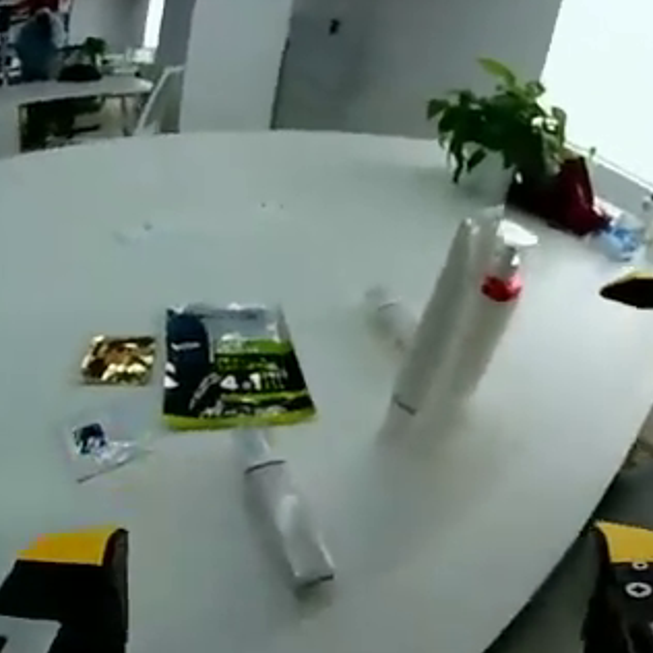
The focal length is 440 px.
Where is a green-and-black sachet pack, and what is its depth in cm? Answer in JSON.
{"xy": [232, 366], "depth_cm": 36.4}
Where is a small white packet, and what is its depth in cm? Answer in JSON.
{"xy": [98, 443], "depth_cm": 27.1}
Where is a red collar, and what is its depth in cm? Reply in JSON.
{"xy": [499, 284], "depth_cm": 30.5}
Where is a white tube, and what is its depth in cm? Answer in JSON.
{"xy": [439, 319], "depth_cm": 27.6}
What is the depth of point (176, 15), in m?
2.150
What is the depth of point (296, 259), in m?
0.551
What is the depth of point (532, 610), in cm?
24.3
